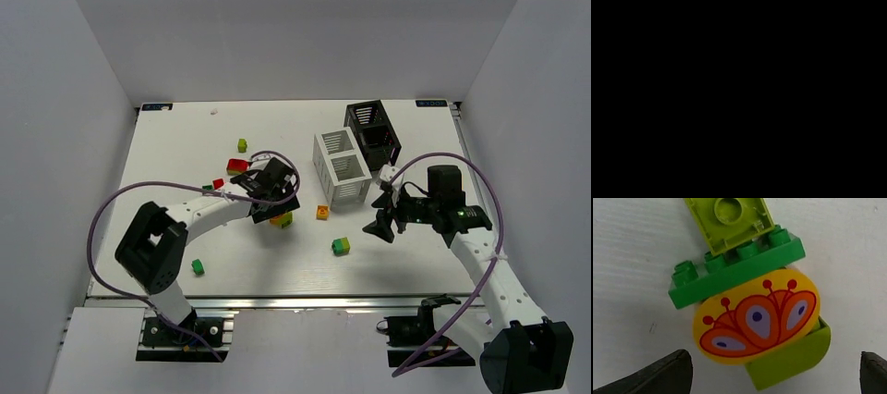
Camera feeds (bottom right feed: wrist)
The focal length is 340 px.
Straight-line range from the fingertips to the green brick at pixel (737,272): 0.04 meters.
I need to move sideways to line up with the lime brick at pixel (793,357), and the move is 0.01 meters right.
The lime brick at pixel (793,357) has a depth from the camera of 0.17 meters.
